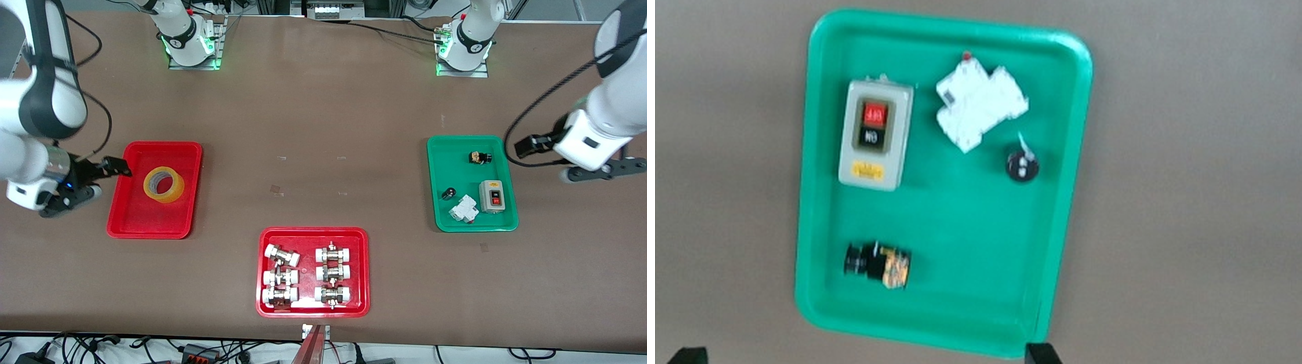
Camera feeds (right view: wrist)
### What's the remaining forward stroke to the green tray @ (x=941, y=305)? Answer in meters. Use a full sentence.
For the fingertips to be even with the green tray @ (x=941, y=305), the arm must advance 0.399 m.

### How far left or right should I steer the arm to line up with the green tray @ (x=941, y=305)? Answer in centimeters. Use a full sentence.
Measured left/right from the fingertips, the green tray @ (x=941, y=305) sits 5.0 cm to the right.

